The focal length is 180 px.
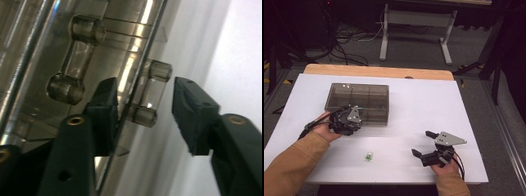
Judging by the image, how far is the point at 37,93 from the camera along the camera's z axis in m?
0.07

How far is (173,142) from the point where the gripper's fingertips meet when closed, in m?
0.05

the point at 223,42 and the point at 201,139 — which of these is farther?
the point at 223,42

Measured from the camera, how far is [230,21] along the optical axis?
0.14 m

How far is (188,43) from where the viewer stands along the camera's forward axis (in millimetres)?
146

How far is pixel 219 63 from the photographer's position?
0.449 ft

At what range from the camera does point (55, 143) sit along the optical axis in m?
0.06

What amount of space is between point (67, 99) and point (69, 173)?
2.7cm

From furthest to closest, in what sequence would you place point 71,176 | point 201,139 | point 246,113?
point 246,113
point 201,139
point 71,176

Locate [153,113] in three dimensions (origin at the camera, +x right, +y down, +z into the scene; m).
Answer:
(0.012, 0.008, 0.092)

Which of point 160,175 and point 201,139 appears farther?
point 160,175

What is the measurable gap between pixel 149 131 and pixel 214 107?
8.0cm

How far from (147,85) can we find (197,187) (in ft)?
0.29

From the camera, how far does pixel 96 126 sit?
79mm

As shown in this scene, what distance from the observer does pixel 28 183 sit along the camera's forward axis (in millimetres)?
62

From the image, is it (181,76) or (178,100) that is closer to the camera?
(178,100)

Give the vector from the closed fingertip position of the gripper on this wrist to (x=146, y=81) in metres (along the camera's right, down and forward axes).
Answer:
(-0.003, -0.011, -0.016)

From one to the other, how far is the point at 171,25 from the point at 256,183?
13.7cm

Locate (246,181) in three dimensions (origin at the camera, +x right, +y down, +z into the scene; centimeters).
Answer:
(3.2, 2.3, 4.9)

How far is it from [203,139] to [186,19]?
0.11 m

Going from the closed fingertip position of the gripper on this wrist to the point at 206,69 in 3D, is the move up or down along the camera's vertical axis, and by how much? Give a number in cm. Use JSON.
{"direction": "up", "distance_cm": 2.4}

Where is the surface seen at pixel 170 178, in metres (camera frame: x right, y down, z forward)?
(0.030, 0.062, 0.135)

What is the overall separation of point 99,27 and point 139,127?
96 millimetres

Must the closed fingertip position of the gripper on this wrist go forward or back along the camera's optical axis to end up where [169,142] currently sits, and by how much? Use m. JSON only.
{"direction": "forward", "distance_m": 0.027}

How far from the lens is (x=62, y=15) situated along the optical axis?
0.07 metres

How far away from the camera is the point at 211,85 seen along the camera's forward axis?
0.14 metres

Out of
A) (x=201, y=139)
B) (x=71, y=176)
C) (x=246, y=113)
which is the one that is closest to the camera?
(x=71, y=176)
